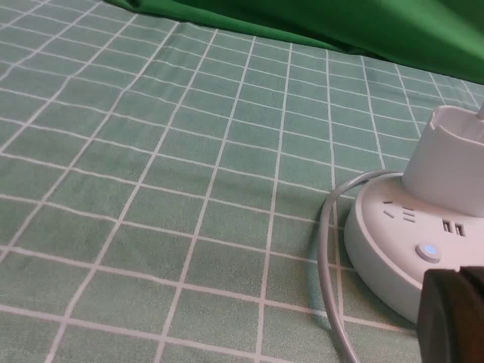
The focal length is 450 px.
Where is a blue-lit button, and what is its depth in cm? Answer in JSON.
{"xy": [426, 250], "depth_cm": 28.7}
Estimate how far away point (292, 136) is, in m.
0.43
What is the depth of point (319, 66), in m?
0.56
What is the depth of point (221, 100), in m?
0.45
